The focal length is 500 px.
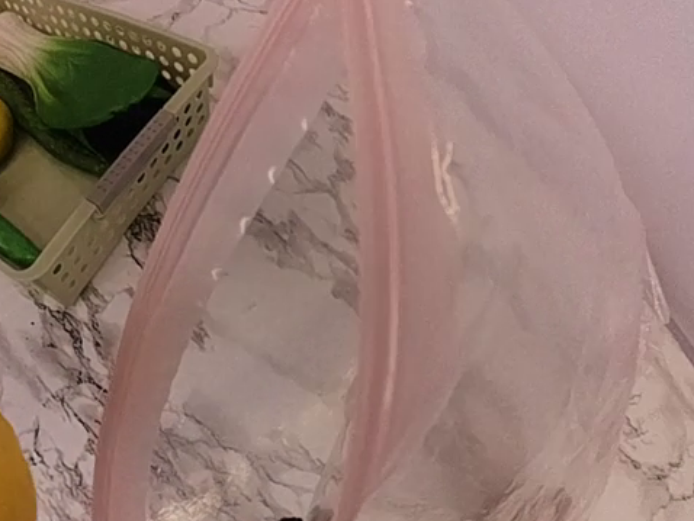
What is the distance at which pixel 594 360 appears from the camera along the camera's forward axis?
0.368 m

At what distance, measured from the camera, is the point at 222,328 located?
338 millimetres

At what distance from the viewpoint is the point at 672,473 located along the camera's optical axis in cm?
35.0

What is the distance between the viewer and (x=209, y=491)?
0.294 metres

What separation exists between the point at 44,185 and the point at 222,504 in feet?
0.934

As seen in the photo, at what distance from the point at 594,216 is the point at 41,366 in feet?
1.500

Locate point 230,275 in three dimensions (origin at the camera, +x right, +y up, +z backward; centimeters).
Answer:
(-8.4, -1.0, -35.4)

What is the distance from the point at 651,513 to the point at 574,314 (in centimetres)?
18.7

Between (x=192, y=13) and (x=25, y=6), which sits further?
(x=192, y=13)

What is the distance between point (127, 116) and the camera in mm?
329

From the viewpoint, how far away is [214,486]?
0.296m

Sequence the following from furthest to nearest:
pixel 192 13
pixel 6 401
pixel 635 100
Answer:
1. pixel 192 13
2. pixel 635 100
3. pixel 6 401

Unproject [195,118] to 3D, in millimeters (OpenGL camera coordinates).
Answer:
(-114, 110, -361)

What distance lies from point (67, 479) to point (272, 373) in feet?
0.533

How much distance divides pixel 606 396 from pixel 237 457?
0.936ft

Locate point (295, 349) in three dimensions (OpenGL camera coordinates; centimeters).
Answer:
(-3.5, -6.1, -34.2)

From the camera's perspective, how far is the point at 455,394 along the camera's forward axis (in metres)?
0.344

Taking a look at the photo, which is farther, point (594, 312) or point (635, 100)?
point (594, 312)

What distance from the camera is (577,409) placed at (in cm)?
35.0

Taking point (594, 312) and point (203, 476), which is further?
point (594, 312)

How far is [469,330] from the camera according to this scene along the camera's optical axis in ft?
1.203

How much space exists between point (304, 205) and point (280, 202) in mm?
18

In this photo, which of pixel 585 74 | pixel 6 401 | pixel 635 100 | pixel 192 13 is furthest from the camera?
pixel 192 13
